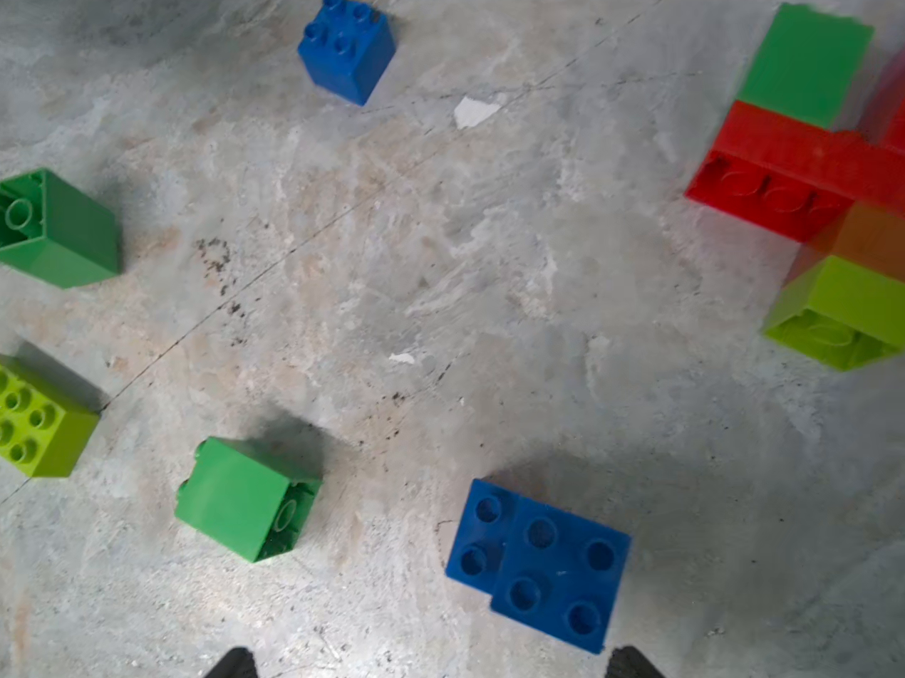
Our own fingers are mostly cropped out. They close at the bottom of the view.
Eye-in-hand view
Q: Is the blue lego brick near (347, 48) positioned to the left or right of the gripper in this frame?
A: Going by the photo, left.
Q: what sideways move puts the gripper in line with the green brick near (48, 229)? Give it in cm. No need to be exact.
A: Around 16 centimeters to the left.
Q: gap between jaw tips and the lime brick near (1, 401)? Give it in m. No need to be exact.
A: About 0.24 meters from the lime brick near (1, 401).
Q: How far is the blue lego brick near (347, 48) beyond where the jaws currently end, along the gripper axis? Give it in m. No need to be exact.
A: Approx. 0.20 meters.
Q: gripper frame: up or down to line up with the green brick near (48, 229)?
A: Go up.
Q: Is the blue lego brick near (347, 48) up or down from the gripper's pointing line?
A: Move the gripper up.
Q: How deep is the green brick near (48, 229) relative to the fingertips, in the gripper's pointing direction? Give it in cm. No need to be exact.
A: About 15 centimeters along the axis.
